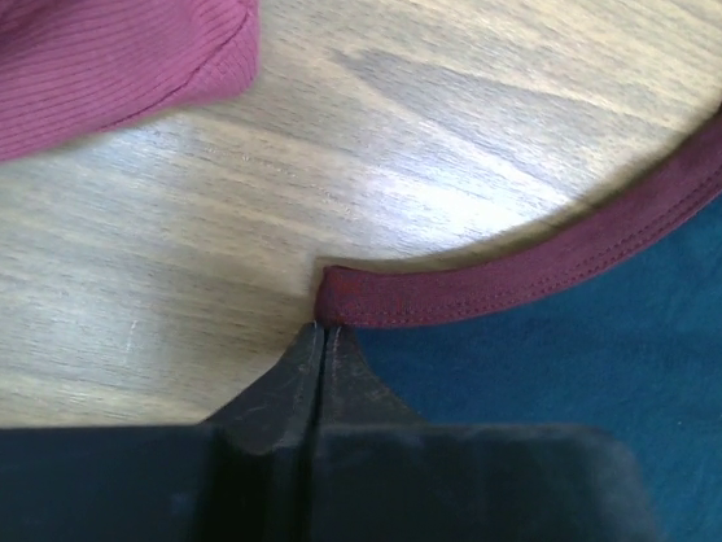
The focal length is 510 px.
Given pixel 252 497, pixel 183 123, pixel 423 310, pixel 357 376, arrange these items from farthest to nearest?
pixel 423 310, pixel 183 123, pixel 357 376, pixel 252 497

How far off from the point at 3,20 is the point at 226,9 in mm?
39

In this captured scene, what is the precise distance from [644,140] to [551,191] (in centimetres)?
3.4

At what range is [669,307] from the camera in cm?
17.3

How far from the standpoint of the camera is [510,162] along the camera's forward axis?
15.1cm

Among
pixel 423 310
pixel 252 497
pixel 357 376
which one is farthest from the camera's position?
pixel 423 310

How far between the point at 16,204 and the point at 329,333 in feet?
0.281

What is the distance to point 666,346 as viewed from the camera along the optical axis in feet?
0.588

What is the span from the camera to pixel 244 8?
0.104 m

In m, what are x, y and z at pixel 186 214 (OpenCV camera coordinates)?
(-0.046, -0.015, 0.133)

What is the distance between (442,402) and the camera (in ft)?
0.547

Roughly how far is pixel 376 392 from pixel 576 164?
10.4 cm

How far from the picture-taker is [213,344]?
0.146 meters

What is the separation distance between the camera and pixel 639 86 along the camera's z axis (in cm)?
15.3

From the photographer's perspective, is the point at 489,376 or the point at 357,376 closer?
the point at 357,376

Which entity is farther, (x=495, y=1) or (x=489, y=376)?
(x=489, y=376)

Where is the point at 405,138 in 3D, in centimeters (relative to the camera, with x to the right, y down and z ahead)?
(1.2, -3.7, 14.1)

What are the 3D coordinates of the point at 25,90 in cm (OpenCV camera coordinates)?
(-6.0, -3.2, 8.8)

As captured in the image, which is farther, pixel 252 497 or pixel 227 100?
pixel 227 100

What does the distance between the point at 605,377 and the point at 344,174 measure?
117 millimetres

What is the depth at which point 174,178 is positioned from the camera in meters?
0.130

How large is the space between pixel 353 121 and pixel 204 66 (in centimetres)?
4.5

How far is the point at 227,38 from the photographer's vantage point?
4.14 inches
